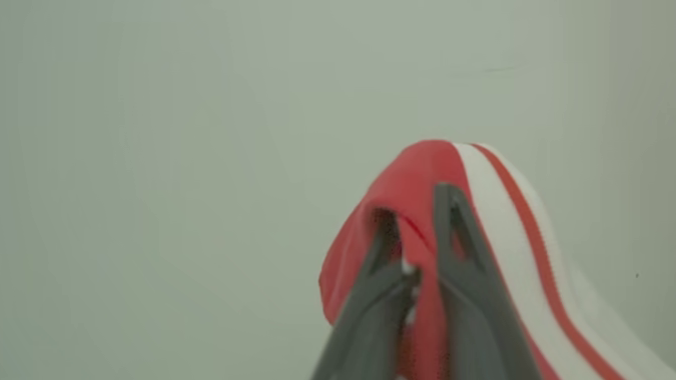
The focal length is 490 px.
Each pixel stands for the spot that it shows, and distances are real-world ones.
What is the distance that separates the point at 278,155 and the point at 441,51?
0.616 ft

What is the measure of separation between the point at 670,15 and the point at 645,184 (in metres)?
0.222

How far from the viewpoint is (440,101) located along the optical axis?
0.465 metres

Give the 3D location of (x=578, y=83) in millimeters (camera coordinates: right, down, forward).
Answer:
(273, -122, 516)

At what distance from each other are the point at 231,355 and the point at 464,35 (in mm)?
363

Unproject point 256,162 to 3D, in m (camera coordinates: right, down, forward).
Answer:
(-0.064, -0.022, 0.414)

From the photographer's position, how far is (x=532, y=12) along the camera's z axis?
49.3 centimetres

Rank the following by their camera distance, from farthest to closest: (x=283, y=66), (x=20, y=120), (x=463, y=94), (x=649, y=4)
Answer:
(x=649, y=4)
(x=463, y=94)
(x=283, y=66)
(x=20, y=120)

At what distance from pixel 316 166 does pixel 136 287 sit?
0.167 metres

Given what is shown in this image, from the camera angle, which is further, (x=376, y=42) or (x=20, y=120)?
(x=376, y=42)

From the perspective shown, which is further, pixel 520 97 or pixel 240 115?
pixel 520 97

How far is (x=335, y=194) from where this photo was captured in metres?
0.437

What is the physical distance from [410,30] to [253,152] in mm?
185

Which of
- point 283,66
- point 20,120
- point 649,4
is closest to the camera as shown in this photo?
point 20,120

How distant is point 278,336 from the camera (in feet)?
1.402

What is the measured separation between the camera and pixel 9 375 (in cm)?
36.3

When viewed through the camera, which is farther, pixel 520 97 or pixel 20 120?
pixel 520 97

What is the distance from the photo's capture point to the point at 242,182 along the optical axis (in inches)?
16.21

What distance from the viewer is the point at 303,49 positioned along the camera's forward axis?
0.423 meters

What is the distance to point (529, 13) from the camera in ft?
1.615

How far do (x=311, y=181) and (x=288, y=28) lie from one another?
0.131 m

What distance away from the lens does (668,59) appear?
55.7 centimetres

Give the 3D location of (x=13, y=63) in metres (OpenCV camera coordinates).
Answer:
(-0.219, -0.086, 0.362)
